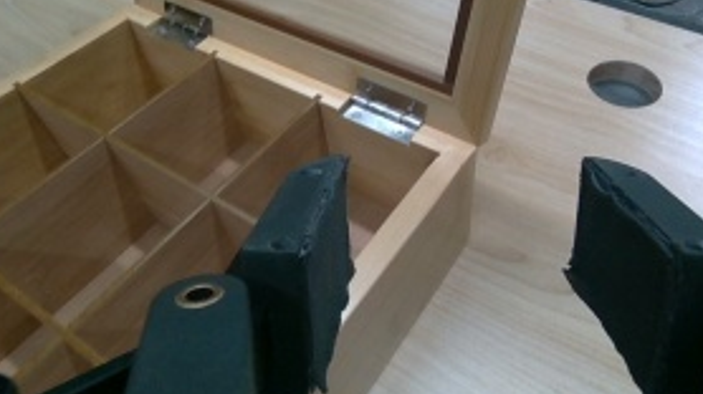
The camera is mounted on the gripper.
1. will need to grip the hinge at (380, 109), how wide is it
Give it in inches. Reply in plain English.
The hinge at (380, 109) is roughly 0.8 inches across.
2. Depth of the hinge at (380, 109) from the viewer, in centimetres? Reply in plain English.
The camera is separated from the hinge at (380, 109) by 25.6 centimetres.
